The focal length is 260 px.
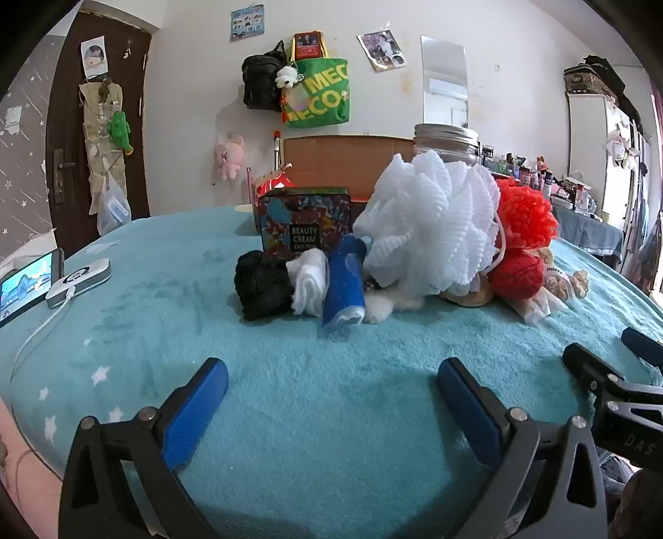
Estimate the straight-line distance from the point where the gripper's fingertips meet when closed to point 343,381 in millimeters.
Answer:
23

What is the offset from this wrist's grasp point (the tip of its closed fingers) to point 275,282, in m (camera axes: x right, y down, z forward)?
(-0.032, -0.038, 0.015)

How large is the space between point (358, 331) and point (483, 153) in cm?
137.2

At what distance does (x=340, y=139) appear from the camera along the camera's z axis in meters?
0.46

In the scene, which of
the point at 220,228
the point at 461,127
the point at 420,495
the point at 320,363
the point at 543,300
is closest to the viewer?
the point at 420,495

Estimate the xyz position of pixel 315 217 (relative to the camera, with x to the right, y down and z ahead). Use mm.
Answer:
(-12, -51, 180)

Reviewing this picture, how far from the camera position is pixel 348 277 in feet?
0.48

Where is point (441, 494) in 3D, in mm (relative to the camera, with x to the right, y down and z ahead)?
(37, 70, 59)

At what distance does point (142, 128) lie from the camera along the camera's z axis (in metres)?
1.06

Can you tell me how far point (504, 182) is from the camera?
148 millimetres

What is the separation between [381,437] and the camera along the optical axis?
0.274 feet

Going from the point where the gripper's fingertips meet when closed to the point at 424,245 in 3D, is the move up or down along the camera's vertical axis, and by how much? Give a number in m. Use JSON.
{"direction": "up", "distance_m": 0.058}

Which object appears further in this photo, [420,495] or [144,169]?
[144,169]

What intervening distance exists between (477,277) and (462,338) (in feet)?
0.15

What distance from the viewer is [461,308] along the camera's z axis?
0.16 m

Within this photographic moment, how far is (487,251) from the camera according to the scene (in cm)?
13.4

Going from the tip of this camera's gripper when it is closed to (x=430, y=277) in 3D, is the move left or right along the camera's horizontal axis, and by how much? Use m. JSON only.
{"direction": "right", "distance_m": 0.056}

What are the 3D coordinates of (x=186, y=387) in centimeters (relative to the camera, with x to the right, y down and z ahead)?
(-5.6, 3.8, 8.0)

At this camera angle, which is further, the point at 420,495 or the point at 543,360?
the point at 543,360

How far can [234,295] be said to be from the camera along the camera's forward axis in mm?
176

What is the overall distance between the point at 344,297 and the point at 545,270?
139 mm

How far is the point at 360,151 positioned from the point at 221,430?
53.1 centimetres

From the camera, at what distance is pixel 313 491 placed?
6.4cm

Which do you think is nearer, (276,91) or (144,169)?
(276,91)

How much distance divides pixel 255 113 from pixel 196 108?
1.300 feet

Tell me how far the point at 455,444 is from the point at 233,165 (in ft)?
4.71

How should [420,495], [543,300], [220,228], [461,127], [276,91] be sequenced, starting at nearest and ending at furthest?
[420,495], [543,300], [220,228], [276,91], [461,127]
